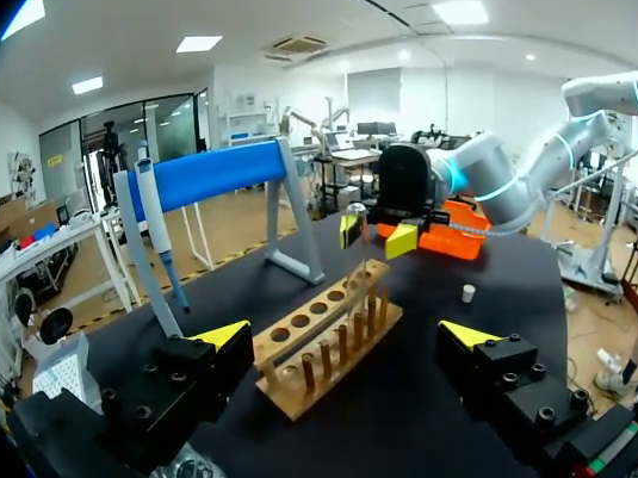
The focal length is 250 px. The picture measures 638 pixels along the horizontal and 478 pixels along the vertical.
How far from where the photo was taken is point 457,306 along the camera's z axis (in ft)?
1.245

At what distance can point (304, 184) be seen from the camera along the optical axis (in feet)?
15.299

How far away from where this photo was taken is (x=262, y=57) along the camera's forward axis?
3860mm

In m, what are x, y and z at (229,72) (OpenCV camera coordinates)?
(-1.820, -3.191, 3.914)

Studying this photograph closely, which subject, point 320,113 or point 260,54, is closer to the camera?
point 260,54

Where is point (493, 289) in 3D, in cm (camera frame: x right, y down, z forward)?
(33.7, 10.1, 40.4)

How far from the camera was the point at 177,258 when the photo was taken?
2311mm

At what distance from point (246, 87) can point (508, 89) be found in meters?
5.131

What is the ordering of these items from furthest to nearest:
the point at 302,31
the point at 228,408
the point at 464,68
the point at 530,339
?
the point at 464,68 → the point at 302,31 → the point at 530,339 → the point at 228,408

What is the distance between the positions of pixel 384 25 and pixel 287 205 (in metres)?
3.019

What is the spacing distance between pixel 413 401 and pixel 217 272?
0.468 meters

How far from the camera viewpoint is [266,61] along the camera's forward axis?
410.5cm

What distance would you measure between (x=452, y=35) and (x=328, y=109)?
225.2 cm

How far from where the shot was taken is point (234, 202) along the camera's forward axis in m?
3.860

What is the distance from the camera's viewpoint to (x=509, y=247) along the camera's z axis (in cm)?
53.7

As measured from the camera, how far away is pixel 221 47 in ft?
9.626

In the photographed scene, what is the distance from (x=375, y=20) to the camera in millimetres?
2418

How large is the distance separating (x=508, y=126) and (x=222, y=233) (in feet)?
16.885

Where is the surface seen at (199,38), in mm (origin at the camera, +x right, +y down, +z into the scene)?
(-1727, -2693, 2360)

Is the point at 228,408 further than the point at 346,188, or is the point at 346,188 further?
the point at 346,188

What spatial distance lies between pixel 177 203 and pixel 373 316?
30.9 cm

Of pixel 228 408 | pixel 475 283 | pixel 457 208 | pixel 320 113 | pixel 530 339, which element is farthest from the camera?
pixel 320 113

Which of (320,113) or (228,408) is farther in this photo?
(320,113)
